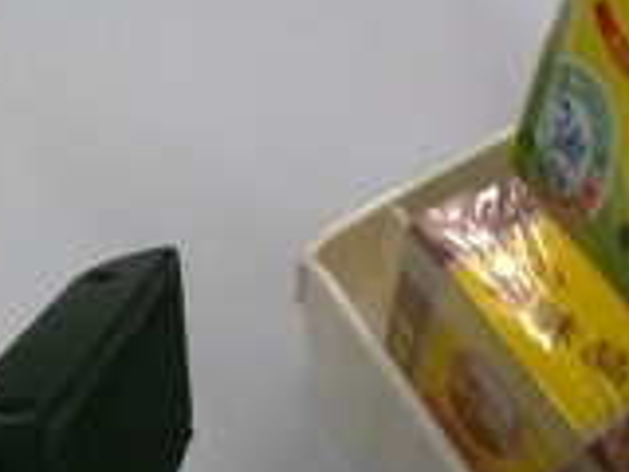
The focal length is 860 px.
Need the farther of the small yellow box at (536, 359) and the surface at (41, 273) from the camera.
the surface at (41, 273)

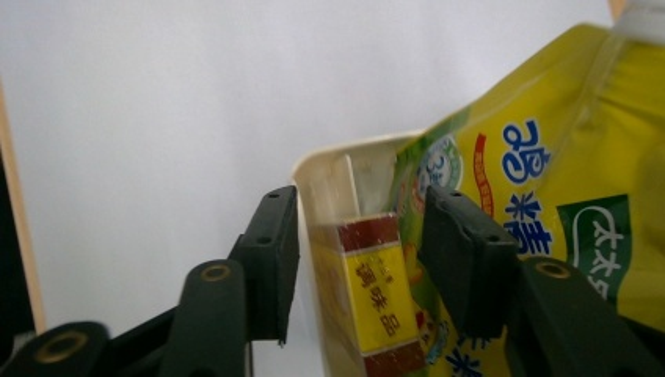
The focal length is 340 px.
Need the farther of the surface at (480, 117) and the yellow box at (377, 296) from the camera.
the surface at (480, 117)

